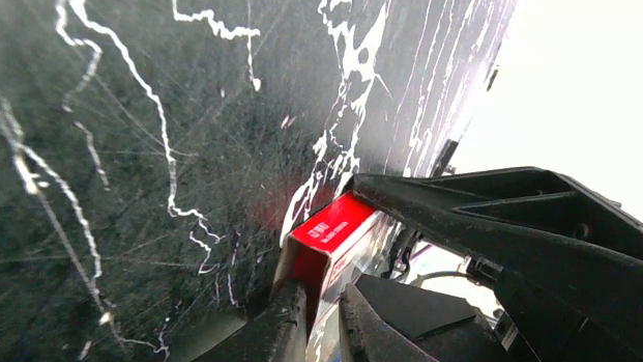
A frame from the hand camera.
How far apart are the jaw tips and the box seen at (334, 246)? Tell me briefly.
19mm from the fingertips.

